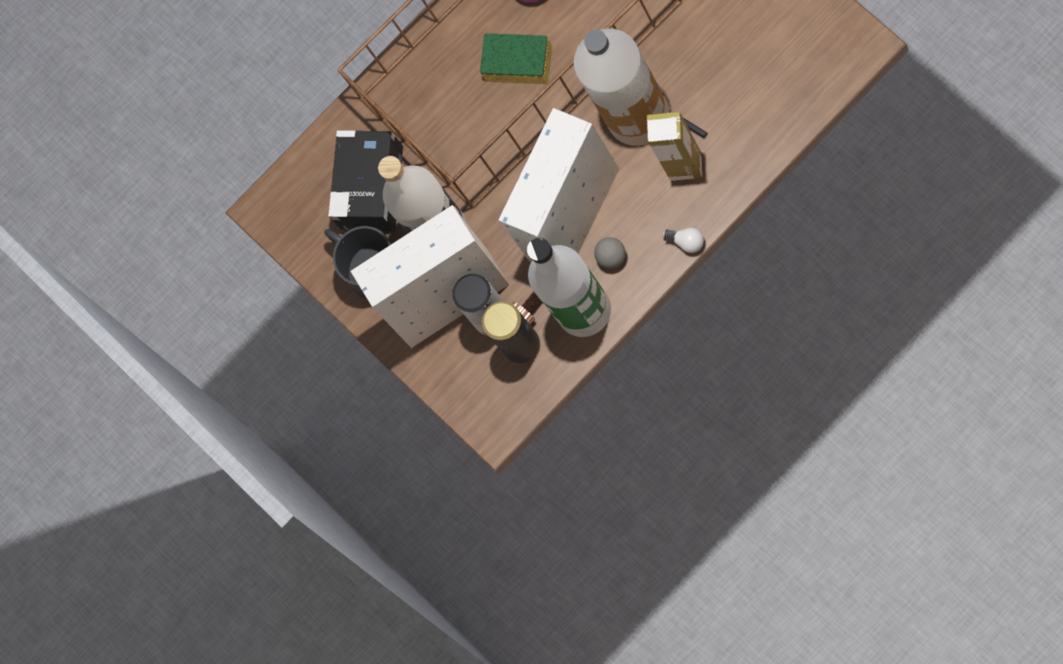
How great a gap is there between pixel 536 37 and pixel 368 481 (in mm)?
1070

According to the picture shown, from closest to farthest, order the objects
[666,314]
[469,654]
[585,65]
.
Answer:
[585,65] < [469,654] < [666,314]

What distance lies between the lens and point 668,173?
491.2 cm

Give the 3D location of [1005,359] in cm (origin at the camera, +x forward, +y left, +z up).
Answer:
(564.3, -73.8, -4.3)

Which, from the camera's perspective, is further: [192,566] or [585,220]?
[192,566]

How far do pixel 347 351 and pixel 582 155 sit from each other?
1170 millimetres

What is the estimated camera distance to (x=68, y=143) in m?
6.068

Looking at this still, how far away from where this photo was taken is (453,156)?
501.8 cm

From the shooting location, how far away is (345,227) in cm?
501.1

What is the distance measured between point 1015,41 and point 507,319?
133.8 cm

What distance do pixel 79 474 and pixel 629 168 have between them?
136.9 centimetres

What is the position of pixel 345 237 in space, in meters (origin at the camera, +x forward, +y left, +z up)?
(4.940, 0.254, 0.128)

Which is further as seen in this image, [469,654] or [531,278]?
[469,654]

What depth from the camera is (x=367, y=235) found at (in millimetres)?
4965

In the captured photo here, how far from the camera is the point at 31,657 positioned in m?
5.848

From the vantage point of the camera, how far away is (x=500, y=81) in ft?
16.501

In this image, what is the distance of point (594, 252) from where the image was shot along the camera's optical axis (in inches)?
193.38
